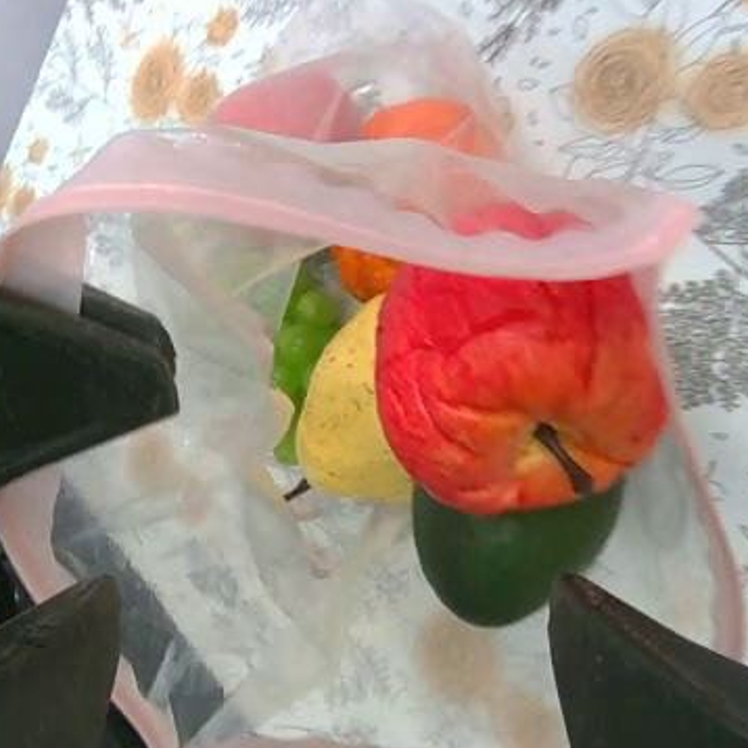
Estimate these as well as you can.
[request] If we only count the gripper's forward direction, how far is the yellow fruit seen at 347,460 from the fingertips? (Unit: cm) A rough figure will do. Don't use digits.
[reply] eleven centimetres
